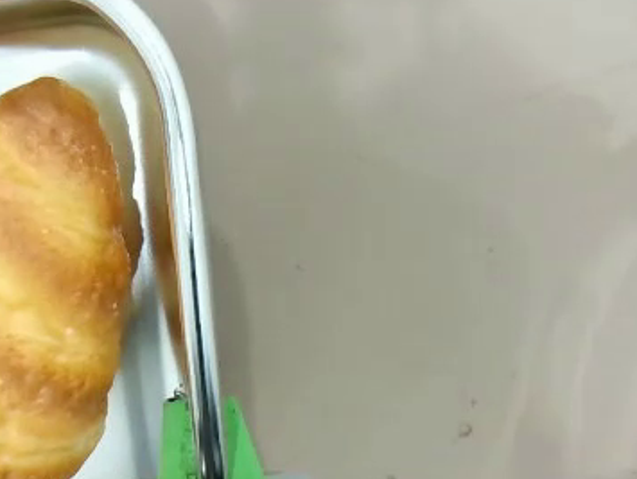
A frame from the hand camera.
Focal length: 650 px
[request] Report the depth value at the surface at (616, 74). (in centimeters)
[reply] The depth is 15.4 centimeters.
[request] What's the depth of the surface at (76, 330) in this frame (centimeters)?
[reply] The surface at (76, 330) sits about 11.8 centimeters away.
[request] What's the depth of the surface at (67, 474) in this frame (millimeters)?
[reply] Around 128 millimeters.
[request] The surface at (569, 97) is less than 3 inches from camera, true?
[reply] No
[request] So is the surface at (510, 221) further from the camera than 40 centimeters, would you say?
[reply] No
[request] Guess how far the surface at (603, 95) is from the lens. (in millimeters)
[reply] About 156 millimeters from the camera.
